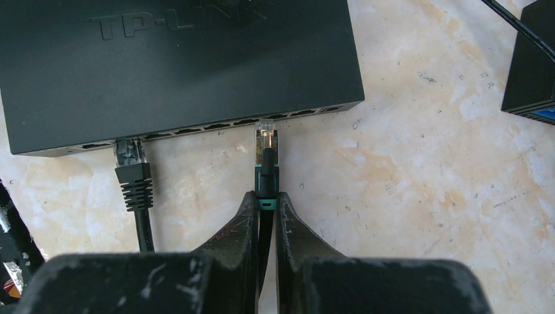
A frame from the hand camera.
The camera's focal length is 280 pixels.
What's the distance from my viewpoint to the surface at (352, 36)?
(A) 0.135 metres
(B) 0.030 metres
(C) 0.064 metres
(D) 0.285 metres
A
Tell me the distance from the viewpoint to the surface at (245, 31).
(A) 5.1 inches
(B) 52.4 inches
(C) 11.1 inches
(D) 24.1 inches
A
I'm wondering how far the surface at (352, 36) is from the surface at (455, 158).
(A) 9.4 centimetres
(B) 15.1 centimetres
A
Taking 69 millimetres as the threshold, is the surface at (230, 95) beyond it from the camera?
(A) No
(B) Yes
B
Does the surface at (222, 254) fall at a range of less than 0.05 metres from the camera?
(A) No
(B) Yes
A
